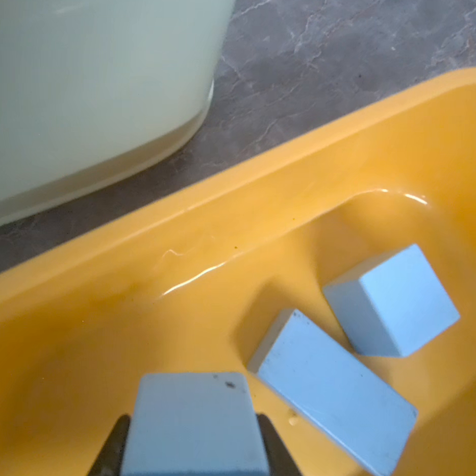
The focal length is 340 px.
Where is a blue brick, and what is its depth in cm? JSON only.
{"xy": [196, 469], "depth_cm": 6.4}
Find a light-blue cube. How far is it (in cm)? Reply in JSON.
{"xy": [390, 303], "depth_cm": 12.5}
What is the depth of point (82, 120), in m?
0.095
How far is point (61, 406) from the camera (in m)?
0.127
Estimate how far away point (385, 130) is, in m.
0.111
